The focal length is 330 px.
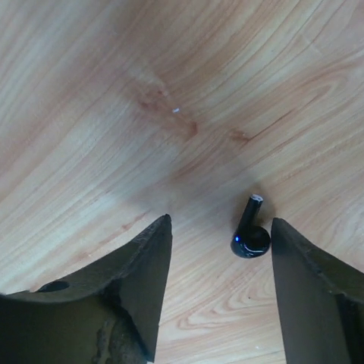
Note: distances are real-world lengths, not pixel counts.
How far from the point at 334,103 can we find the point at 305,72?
0.016 meters

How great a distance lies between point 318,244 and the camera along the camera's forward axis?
154 mm

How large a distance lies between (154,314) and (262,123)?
7.9 cm

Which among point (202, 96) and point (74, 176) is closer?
point (202, 96)

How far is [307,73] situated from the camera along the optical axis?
109 mm

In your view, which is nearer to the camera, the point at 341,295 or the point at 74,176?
the point at 341,295

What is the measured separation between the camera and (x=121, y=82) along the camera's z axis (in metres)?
0.124

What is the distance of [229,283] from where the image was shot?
0.599ft

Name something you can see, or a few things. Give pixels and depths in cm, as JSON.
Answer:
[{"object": "glossy black earbud", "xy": [250, 231], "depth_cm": 14.9}]

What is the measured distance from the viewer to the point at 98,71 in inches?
4.82

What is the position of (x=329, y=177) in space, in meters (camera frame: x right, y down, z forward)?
(0.062, -0.002, 0.131)

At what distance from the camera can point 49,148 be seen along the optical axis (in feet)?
0.484

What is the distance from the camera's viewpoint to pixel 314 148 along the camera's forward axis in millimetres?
125

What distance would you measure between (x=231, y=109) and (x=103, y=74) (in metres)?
0.048

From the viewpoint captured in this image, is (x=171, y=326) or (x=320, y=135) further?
(x=171, y=326)

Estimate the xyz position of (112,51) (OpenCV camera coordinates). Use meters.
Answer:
(-0.024, -0.045, 0.118)

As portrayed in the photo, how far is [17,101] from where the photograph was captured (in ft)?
0.449

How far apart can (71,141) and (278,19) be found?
0.094 m
